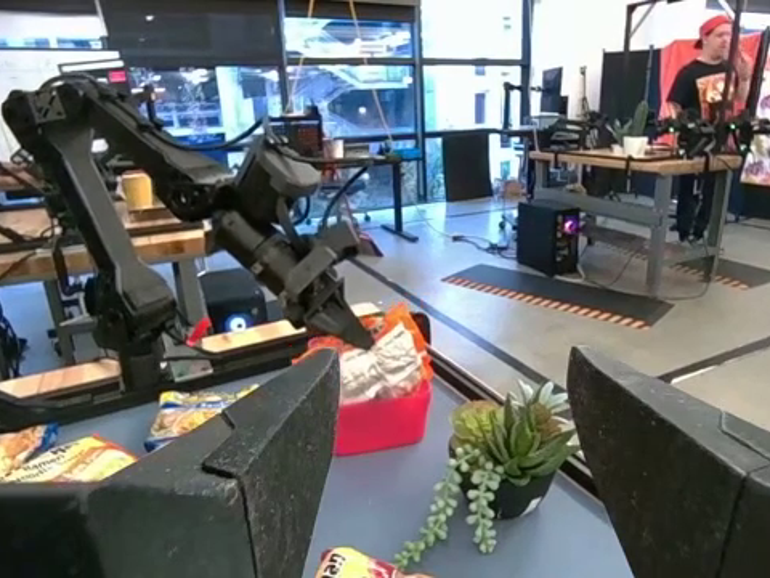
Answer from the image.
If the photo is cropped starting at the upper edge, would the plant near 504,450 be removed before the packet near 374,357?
No.
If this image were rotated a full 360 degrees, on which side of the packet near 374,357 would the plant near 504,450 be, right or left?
Right.
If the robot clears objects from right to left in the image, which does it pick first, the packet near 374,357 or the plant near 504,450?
The plant.
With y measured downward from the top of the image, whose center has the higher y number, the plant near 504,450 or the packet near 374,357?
The plant.
